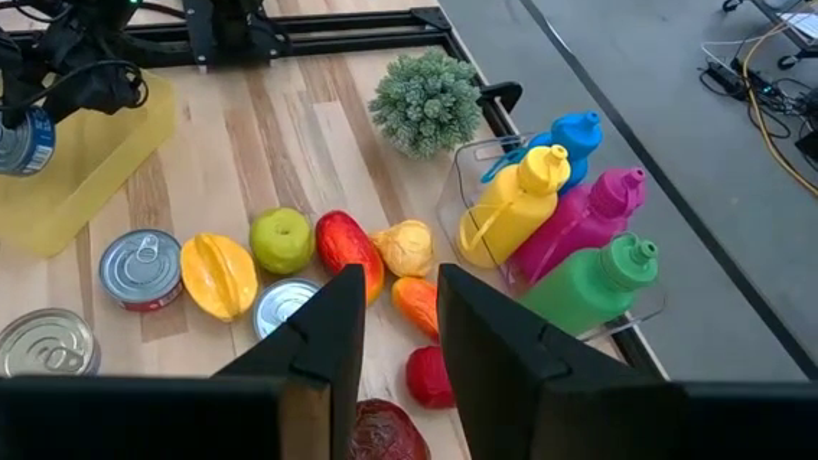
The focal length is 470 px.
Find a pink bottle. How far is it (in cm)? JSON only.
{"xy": [595, 209], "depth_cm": 49.1}
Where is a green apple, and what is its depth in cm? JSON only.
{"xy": [280, 228], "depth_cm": 51.5}
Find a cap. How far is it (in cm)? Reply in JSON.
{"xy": [544, 172], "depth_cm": 46.3}
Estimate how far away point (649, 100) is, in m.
2.303
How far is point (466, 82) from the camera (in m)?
0.587
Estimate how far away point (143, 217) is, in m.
0.560
